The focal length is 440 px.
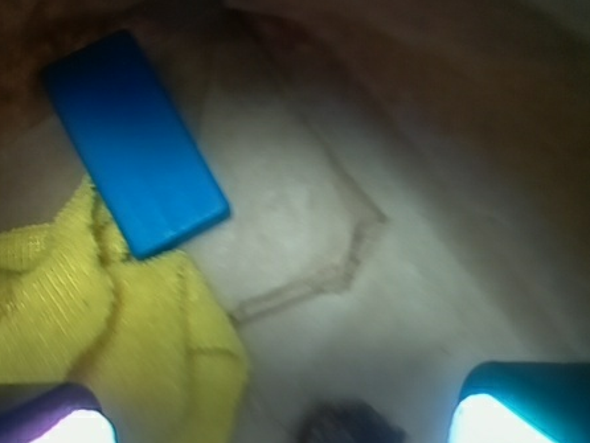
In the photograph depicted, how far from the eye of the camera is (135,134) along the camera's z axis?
11.8 cm

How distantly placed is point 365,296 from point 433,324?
22mm

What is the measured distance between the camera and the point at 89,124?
0.384 ft

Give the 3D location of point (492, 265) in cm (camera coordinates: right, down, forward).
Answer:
(5.9, 1.3, 13.1)

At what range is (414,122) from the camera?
0.423ft

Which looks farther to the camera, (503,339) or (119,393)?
(503,339)

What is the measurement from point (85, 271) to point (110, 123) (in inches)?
1.69

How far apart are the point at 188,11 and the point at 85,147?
0.056 meters

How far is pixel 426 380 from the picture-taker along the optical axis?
0.127 meters

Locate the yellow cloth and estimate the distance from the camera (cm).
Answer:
(85,343), 9.4 cm

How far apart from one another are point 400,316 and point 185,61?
10.3 centimetres

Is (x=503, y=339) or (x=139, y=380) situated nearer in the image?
(x=139, y=380)

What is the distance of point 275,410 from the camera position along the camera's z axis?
0.402ft

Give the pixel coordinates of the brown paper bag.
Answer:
(454,105)

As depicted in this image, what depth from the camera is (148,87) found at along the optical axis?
121 millimetres

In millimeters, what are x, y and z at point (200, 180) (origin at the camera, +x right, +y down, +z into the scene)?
(-25, -11, 118)

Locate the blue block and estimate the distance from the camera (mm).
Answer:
[134, 142], 118 mm

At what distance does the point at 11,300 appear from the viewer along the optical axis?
94 millimetres

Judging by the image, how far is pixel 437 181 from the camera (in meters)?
0.134
